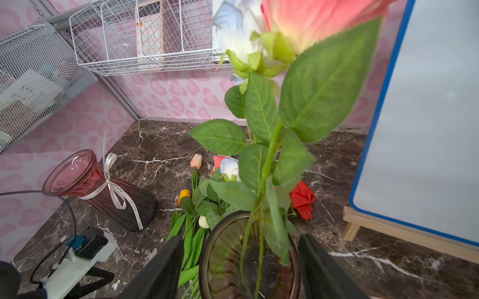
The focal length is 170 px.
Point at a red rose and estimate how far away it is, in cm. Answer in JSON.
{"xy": [301, 195], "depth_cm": 35.5}
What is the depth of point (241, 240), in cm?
19.7
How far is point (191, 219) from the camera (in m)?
0.418
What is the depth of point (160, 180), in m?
0.545
